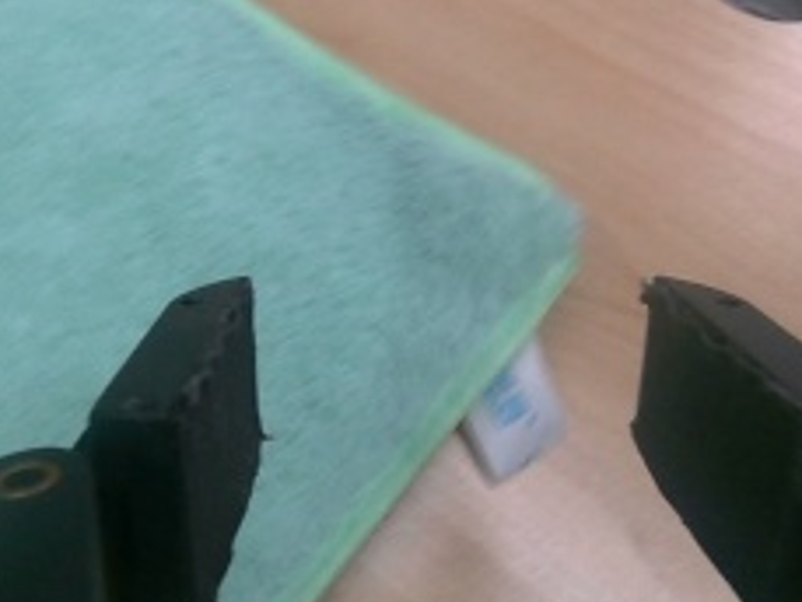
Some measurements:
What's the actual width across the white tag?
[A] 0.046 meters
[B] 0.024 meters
B
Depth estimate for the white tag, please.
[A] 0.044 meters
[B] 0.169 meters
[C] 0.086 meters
B
